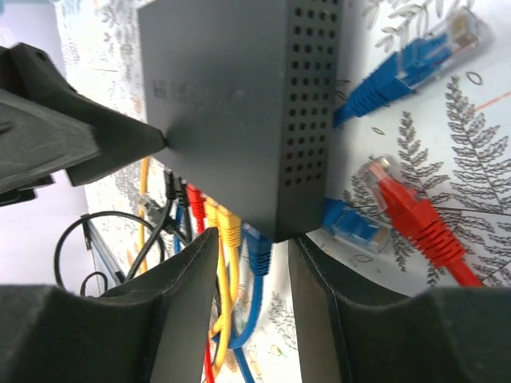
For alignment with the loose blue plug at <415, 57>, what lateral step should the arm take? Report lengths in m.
right by 0.049 metres
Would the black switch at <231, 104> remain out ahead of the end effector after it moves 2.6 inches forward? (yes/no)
no
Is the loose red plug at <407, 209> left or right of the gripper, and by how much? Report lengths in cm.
right by 5.4 centimetres
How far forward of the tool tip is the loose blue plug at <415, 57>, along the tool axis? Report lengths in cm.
1.0 centimetres
